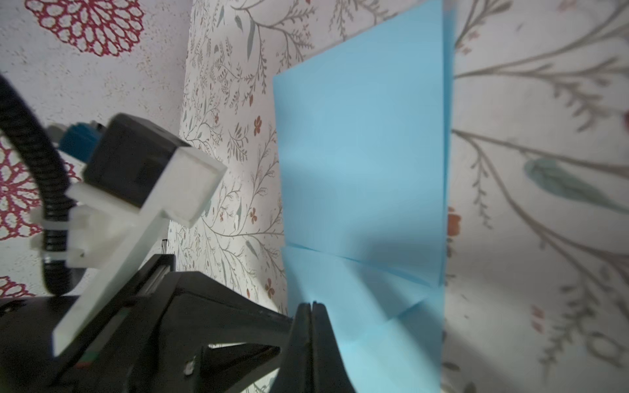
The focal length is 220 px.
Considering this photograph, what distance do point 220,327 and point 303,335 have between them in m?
0.059

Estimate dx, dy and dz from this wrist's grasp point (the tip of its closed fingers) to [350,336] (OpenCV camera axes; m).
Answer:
(0.021, 0.021, 0.021)

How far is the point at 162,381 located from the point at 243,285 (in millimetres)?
118

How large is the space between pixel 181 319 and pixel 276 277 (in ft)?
0.253

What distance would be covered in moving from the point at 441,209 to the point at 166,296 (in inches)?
5.36

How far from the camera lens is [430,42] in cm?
8.9

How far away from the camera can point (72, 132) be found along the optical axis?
0.092 m

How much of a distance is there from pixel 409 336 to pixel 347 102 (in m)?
0.108

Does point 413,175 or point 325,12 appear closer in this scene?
point 413,175

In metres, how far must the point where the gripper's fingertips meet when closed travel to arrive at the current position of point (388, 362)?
0.042

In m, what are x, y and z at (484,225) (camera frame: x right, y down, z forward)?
(0.059, 0.011, 0.075)

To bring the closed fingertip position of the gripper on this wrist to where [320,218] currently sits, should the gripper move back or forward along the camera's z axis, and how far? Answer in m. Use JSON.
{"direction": "forward", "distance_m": 0.039}

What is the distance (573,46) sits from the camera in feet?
0.201

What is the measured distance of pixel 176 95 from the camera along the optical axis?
538 mm

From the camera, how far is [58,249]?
0.316ft

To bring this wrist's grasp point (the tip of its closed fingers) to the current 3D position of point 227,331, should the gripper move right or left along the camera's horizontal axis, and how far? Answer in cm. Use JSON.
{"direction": "left", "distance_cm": 4.2}

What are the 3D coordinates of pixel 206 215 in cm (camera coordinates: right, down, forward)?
(-15.4, 3.4, 31.8)

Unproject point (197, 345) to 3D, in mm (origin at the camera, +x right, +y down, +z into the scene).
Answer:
(-55, 69, 104)

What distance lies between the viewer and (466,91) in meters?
0.080

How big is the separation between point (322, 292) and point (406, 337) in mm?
52

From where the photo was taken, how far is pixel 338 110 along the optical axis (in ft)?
0.404

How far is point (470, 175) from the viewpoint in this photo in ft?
0.258

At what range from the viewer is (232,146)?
251mm

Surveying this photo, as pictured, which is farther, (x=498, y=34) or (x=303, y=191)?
(x=303, y=191)

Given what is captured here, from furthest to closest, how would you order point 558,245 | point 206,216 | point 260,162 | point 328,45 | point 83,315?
point 206,216
point 260,162
point 328,45
point 83,315
point 558,245

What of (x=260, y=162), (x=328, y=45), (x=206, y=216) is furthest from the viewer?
(x=206, y=216)

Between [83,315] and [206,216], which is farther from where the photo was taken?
[206,216]
